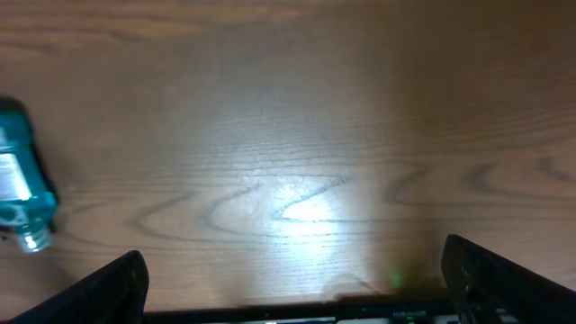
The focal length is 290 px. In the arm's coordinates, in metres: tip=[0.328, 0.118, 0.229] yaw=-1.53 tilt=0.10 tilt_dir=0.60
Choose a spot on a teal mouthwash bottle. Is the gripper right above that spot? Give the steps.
Teal mouthwash bottle: at (27, 197)
Spot straight below the gripper: (298, 117)
Gap right in the picture: about -0.318 m
Gap up in the picture: about -0.092 m
Picture right, in the arm's axes = (cos(yaw), sin(yaw)) = (cos(-1.53), sin(-1.53)) = (0.041, -0.999)
Picture up, in the arm's axes = (-sin(yaw), cos(yaw)) = (0.999, 0.041)
Move = gap right * picture right + gap up * picture up = -0.318 * (0.041, -0.999) + (-0.092) * (0.999, 0.041) = (-0.105, 0.314) m
Target = tip + move = (0.328, 0.118) + (-0.105, 0.314) = (0.223, 0.432) m
Distance to move = sqrt((-0.105)^2 + 0.314^2) = 0.331 m
Lined up (within 0.02 m)? 0.331 >= 0.02, so no
